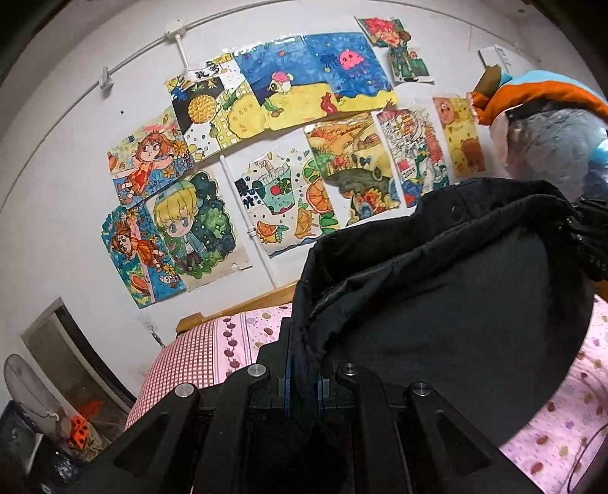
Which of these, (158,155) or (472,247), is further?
(158,155)

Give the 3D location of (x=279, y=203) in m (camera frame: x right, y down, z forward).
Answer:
(-0.067, -0.191, 0.723)

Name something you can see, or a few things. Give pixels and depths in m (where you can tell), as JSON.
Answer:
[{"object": "red checked sheet", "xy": [190, 361], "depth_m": 0.390}, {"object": "large black garment", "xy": [448, 304]}, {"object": "pink dotted bed", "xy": [562, 437]}, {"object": "fan", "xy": [27, 388]}]

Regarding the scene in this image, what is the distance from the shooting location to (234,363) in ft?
1.305

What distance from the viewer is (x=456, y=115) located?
706 millimetres

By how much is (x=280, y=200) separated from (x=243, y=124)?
27.6 centimetres

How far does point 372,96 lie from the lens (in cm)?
64.3

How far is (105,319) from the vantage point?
742 mm

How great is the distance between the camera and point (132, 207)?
633 millimetres

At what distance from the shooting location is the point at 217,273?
0.758 metres

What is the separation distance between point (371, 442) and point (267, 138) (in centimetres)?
75.5

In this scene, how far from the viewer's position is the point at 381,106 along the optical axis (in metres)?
0.660

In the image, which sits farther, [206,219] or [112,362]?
[112,362]

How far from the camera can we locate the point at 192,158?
24.48 inches

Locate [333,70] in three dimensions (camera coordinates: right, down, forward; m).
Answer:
(0.111, -0.662, 0.596)

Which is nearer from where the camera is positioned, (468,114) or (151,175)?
(151,175)

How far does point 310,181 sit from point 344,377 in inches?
28.15

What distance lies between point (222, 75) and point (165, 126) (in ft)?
0.817
